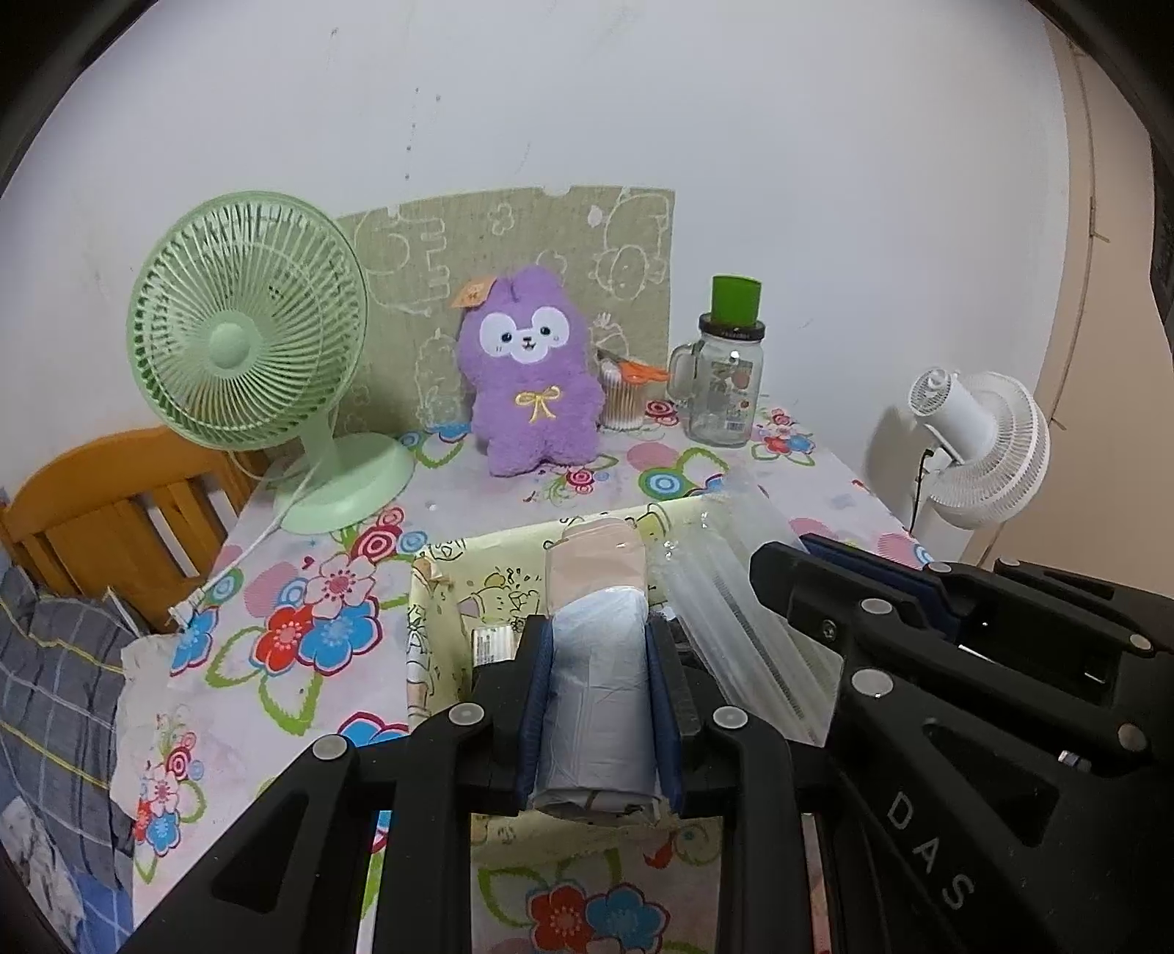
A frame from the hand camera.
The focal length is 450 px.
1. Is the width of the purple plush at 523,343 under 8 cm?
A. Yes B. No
B
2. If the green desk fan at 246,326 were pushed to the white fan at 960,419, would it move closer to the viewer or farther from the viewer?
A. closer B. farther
B
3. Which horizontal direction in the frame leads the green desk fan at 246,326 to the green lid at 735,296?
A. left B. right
B
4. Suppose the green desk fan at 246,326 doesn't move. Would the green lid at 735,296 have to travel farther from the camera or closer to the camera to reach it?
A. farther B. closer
B
